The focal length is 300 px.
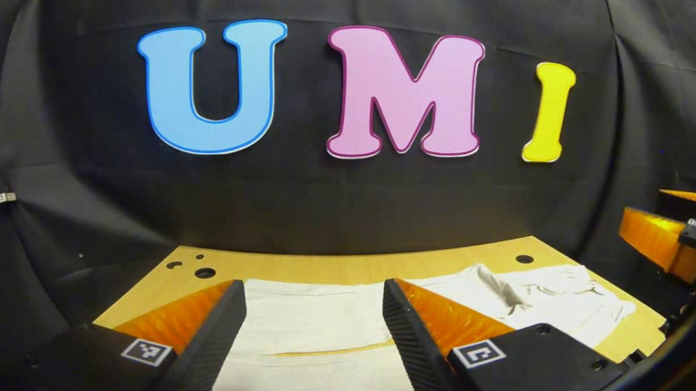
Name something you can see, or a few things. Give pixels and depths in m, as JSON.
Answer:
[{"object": "wooden table", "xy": [317, 266], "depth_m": 0.736}]

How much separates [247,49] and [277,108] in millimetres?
153

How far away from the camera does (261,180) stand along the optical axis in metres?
0.635

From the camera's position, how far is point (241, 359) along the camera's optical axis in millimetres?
397

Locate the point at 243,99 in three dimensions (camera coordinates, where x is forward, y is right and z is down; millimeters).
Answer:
(531, -211, -216)

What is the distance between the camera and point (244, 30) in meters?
0.466

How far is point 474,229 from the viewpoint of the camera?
2.563ft

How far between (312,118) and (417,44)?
295 millimetres

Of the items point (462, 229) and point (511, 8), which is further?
point (462, 229)

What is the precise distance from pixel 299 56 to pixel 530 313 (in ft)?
2.508

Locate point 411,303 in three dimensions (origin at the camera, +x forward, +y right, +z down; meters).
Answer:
(0.139, 0.033, 0.063)

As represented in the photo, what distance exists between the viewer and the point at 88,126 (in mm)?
493

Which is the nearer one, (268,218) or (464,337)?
(464,337)

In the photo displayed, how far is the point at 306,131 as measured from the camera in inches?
23.21

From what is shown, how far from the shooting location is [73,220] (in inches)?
21.28

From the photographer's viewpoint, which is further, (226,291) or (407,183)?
(407,183)

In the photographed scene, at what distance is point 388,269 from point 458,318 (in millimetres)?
631

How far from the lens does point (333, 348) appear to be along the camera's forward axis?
45.0 cm
